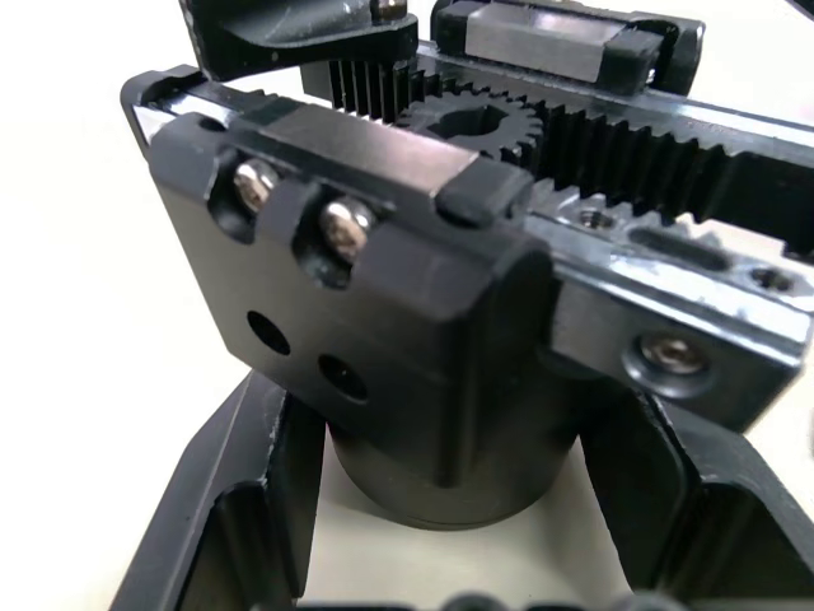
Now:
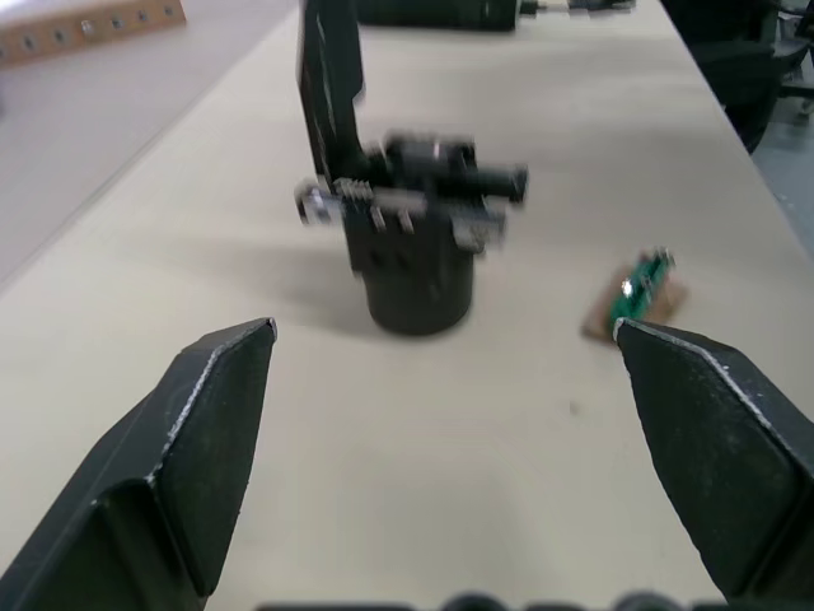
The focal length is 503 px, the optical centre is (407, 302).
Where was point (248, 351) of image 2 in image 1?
on the gripper
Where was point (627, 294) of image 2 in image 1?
out of view
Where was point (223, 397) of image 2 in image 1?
on the gripper
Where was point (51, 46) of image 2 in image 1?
out of view
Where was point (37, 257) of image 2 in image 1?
out of view
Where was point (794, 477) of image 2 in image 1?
on the gripper
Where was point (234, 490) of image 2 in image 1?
on the gripper
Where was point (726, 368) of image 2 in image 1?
on the gripper
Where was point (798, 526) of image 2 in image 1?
on the gripper
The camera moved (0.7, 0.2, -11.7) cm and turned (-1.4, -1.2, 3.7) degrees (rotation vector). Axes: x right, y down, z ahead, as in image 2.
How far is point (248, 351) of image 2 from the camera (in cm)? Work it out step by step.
Match in image 1: it moves with the camera, so can't triangulate
Depth by eye ≈ 8.4 cm
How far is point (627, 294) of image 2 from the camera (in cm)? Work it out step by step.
Match in image 1: out of view, so can't triangulate
Depth by eye ≈ 21.1 cm
